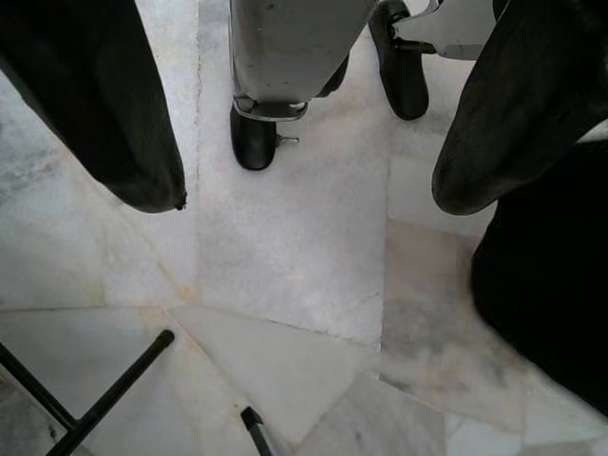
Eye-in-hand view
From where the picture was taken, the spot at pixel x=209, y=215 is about 60.8 cm away.
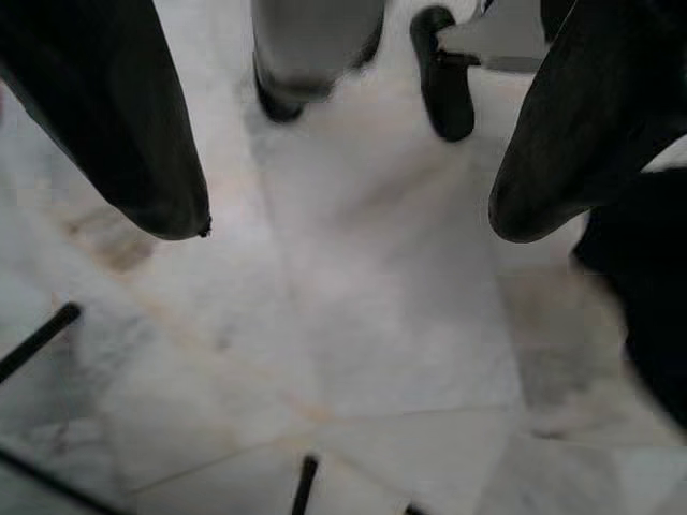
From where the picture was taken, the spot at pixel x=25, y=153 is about 57.5 cm away.
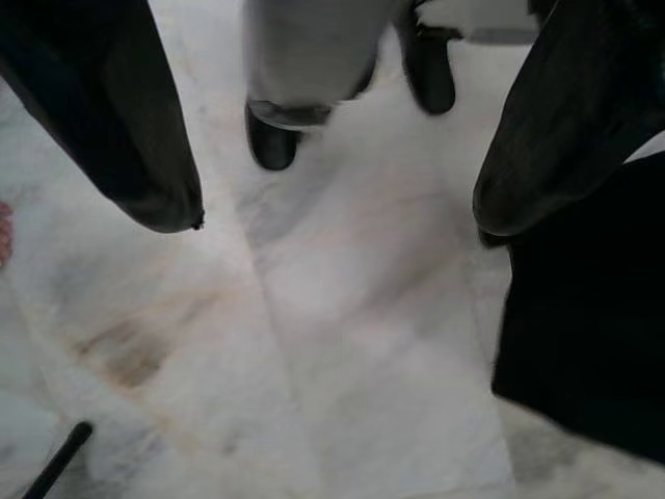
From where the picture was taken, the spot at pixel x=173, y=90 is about 8.0 cm away.
